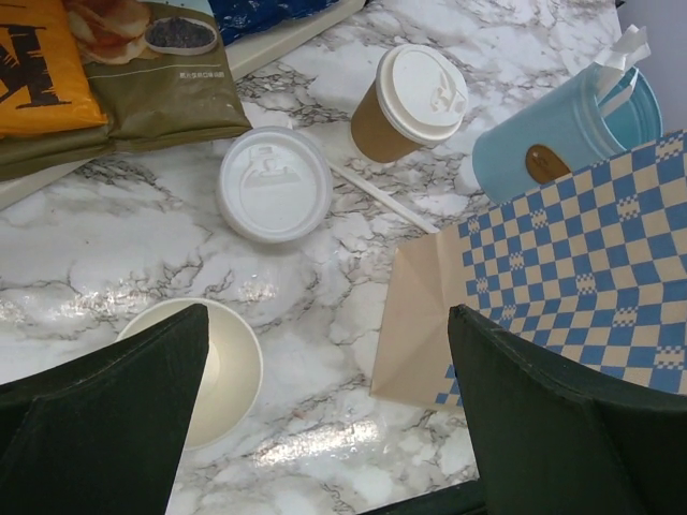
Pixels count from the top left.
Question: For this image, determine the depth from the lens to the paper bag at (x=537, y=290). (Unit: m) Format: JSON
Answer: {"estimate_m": 0.283}

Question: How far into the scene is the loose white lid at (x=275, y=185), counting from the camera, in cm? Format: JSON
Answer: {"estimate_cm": 34.9}

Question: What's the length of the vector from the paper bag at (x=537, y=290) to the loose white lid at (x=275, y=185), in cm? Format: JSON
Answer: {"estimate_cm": 21.6}

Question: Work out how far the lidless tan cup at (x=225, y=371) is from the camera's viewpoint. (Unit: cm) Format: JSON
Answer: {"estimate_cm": 32.0}

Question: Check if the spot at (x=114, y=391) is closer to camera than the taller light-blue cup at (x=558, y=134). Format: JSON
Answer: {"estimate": true}

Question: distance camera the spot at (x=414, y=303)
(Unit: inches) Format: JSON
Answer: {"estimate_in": 15.1}

